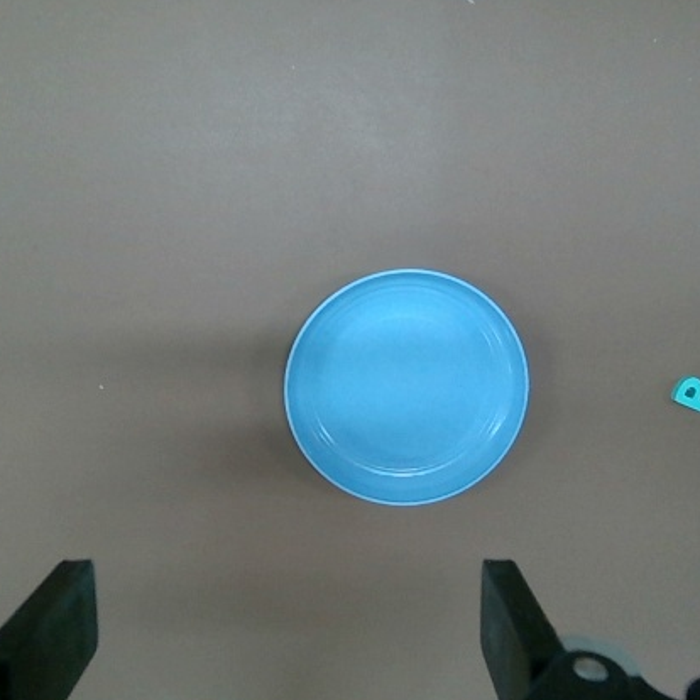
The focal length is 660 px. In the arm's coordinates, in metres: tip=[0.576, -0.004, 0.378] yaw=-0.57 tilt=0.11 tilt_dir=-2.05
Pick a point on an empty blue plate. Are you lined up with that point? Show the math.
Empty blue plate: pixel (406, 388)
Going straight down, the gripper lands at: (313, 318)
Error right in the picture ≈ 0.075 m
Error up in the picture ≈ -0.063 m
Picture right, in the arm's axes = (cos(yaw), sin(yaw)) = (cos(-0.57), sin(-0.57)) = (0.842, -0.540)
Picture up, in the arm's axes = (-sin(yaw), cos(yaw)) = (0.540, 0.842)
Move = error right · picture right + error up · picture up = 0.075 · (0.842, -0.540) + (-0.063) · (0.540, 0.842) = (0.029, -0.094) m
Goal = tip + move = (0.576, -0.004) + (0.029, -0.094) = (0.605, -0.098) m
Length of the move = √(0.029² + (-0.094)²) = 0.098 m
Lined up (within 0.02 m)? 0.098 ≥ 0.02, so no
